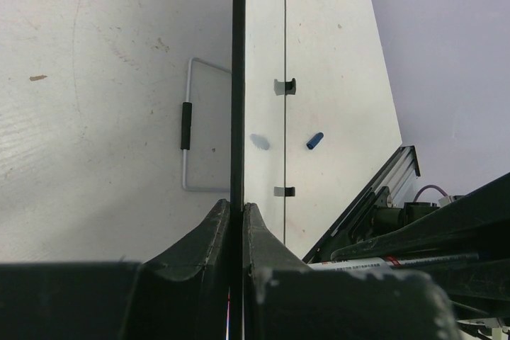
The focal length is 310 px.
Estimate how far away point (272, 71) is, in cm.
44.8
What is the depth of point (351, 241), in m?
0.587
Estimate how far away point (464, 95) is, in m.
0.699
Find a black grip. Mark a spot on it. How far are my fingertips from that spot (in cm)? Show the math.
Where the fingertips would meet: at (237, 208), depth ≈ 14.9 cm
Black grip: at (186, 110), depth ≈ 34.3 cm
Forward = object depth - fingertip depth = 34.3 - 14.9 = 19.4 cm
Right of the fingertips ≈ -6.4 cm
Down from the fingertips ≈ -8.8 cm
Distance = √(forward² + right² + down²) = √(19.4² + (-6.4)² + (-8.8)²) = 22.2 cm
